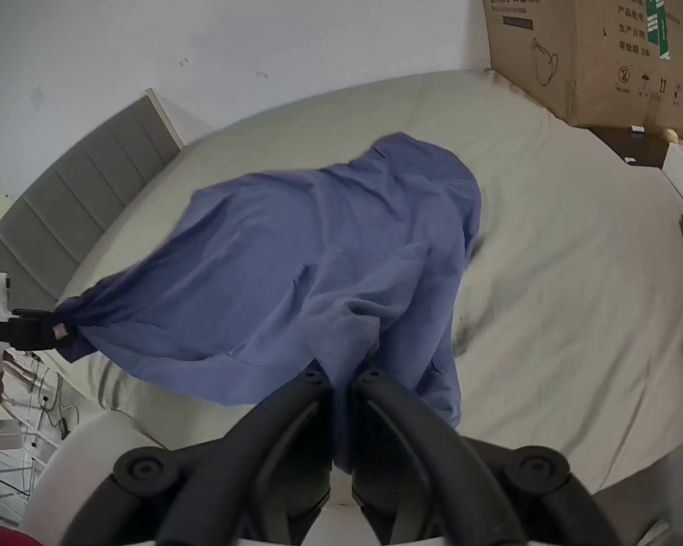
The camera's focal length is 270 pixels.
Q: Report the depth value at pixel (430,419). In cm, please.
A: ~6.8 centimeters.
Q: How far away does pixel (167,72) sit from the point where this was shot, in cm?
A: ~86.6 centimeters.
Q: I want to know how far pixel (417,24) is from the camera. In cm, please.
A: ~68.8 centimeters.
